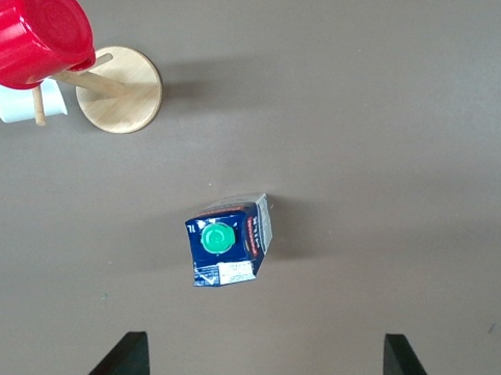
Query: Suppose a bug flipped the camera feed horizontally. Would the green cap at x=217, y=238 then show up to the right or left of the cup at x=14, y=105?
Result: Left
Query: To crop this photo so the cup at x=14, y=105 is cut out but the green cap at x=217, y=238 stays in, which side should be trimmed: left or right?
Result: Left
